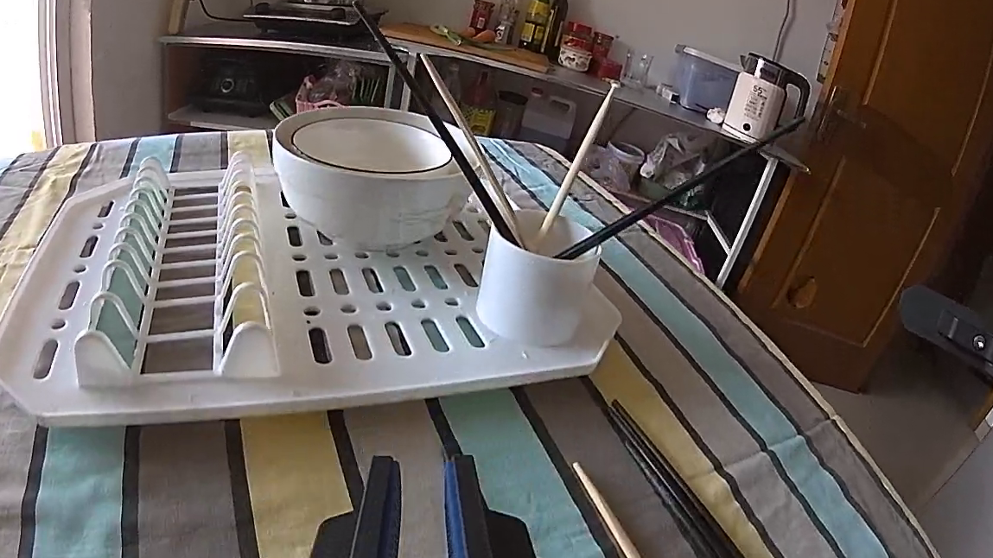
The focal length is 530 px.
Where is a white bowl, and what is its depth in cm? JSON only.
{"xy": [354, 206], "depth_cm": 32.8}
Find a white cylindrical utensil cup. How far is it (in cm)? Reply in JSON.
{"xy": [531, 301], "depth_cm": 30.1}
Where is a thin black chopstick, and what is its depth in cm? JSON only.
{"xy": [469, 172], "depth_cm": 29.6}
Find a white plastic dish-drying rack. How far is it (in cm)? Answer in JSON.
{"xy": [167, 296], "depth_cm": 30.7}
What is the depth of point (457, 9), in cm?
148.9
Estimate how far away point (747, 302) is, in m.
1.50
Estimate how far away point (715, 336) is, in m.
0.39
